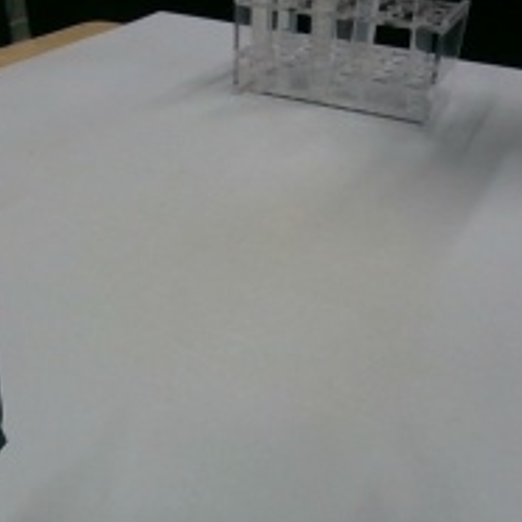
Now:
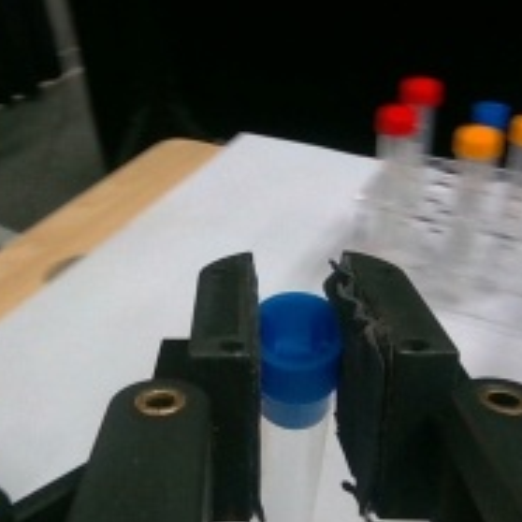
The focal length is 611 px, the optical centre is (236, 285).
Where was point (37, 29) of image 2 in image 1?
out of view
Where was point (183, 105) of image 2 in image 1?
hidden
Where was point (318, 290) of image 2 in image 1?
[202, 90]
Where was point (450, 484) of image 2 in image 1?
on the gripper
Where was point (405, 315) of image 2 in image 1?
on the gripper
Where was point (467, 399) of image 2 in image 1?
on the gripper
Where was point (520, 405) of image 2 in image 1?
on the gripper
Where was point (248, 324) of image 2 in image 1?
on the gripper
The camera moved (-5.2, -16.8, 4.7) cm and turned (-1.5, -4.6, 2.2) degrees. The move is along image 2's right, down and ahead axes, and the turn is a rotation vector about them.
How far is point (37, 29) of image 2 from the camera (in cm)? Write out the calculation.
Match in image 1: out of view, so can't triangulate
Estimated depth: about 238.1 cm
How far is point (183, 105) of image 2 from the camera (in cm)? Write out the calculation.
Match in image 1: hidden, so can't triangulate
Estimated depth: about 157.3 cm
